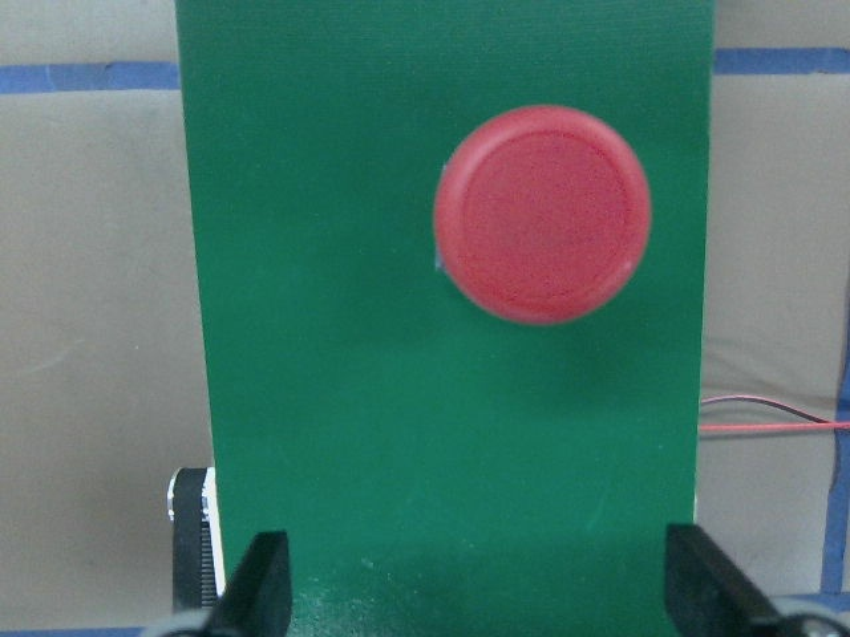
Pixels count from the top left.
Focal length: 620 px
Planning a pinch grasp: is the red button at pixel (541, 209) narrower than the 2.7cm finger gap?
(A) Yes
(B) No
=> B
